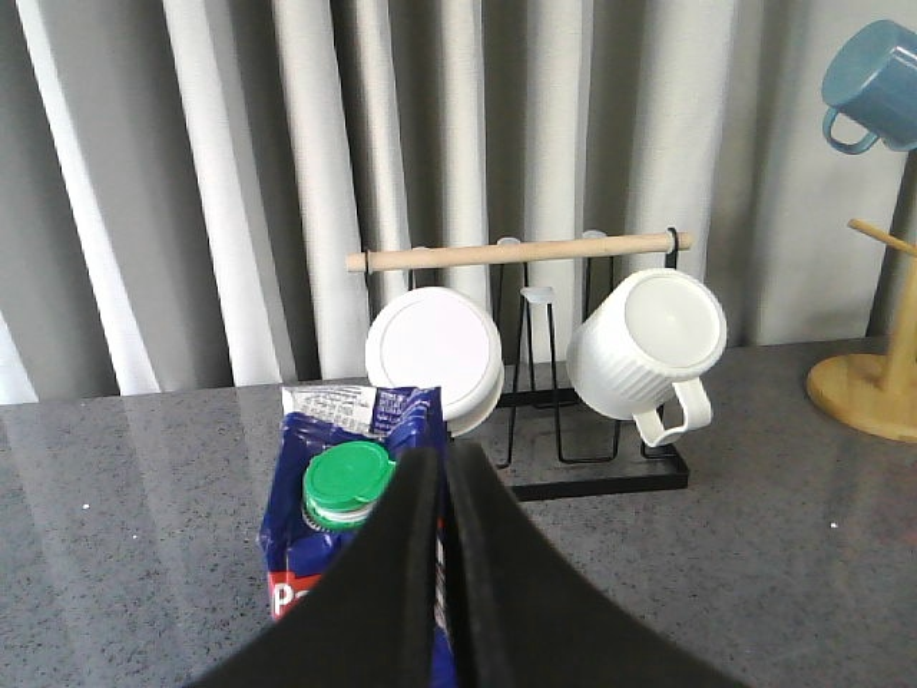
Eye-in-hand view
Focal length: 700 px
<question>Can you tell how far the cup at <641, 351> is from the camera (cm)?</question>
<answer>That's 43.1 cm.</answer>
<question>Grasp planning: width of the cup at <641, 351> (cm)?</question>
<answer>Maybe 11.4 cm.</answer>
